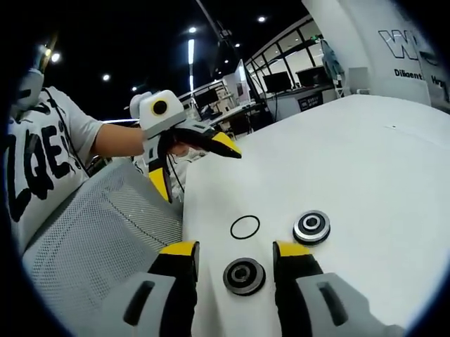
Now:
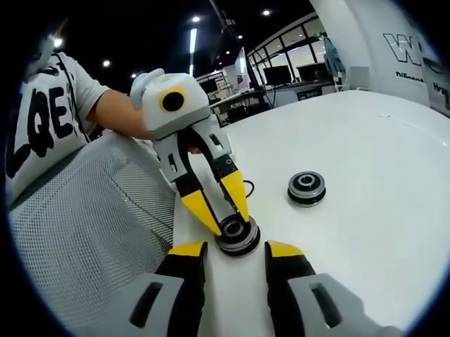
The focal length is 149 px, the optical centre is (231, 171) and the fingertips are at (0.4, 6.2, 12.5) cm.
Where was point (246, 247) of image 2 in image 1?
[253, 289]
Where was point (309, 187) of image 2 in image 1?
[314, 230]
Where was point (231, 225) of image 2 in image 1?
[238, 270]
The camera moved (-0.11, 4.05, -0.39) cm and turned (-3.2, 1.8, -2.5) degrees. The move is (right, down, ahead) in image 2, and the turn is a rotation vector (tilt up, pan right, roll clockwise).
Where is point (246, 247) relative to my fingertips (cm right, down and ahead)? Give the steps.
Match in image 1: (253, 289)
Lens distortion: too large to triangulate
Depth ≈ 11.5 cm
Right of the camera ≈ 1.2 cm
Down from the camera ≈ 6.5 cm
Offset = (right, down, depth) - fingertips = (1.2, 6.5, 11.5) - (0.4, 6.2, 12.5) = (0.8, 0.3, -1.0) cm
Between the fingers? yes
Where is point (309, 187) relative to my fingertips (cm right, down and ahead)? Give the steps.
Match in image 1: (314, 230)
Lens distortion: too large to triangulate
Depth ≈ 13.8 cm
Right of the camera ≈ 7.9 cm
Down from the camera ≈ 1.6 cm
Offset = (right, down, depth) - fingertips = (7.9, 1.6, 13.8) - (0.4, 6.2, 12.5) = (7.5, -4.6, 1.3) cm
Between the fingers? no
